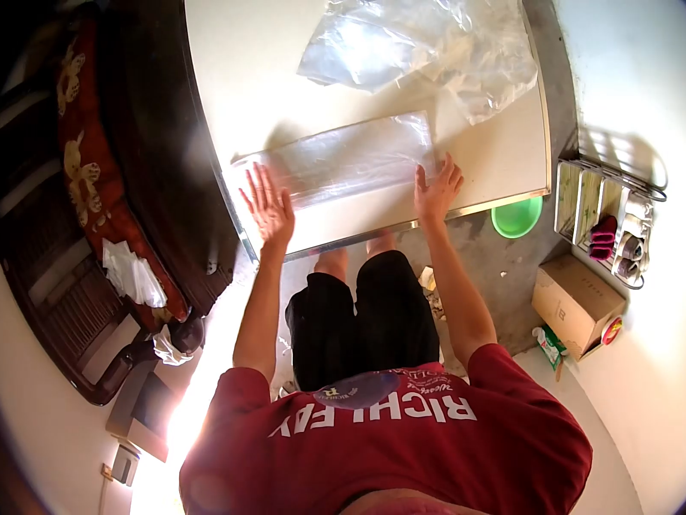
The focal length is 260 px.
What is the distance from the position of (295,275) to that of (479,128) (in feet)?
3.320

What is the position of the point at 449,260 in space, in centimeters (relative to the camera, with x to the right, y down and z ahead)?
(18.7, 0.5, 43.7)

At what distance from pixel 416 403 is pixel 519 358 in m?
1.810

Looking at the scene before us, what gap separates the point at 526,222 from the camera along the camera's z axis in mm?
1098

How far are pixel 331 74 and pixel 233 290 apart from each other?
1.150 m

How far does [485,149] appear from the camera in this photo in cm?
49.2

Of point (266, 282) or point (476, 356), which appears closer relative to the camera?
point (476, 356)

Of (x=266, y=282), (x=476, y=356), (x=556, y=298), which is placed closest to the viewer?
(x=476, y=356)

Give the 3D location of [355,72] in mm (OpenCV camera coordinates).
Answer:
(15, -357, 418)

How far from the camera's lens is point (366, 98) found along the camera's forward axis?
44.8cm

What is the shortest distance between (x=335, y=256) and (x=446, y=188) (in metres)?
0.485

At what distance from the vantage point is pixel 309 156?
0.507 meters

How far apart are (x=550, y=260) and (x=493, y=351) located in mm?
1506

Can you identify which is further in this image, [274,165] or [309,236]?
[309,236]

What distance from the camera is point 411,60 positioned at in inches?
15.64

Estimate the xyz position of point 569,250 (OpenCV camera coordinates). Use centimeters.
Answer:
(141.4, -3.7, 119.7)

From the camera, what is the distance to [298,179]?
528 millimetres

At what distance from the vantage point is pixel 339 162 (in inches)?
20.26

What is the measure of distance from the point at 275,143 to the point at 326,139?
10.5 centimetres

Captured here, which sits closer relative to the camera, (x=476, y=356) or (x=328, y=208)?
(x=476, y=356)

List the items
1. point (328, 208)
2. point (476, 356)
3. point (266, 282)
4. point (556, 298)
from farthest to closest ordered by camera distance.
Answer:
point (556, 298)
point (328, 208)
point (266, 282)
point (476, 356)

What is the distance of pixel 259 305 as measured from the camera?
1.453ft

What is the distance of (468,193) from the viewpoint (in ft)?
1.812
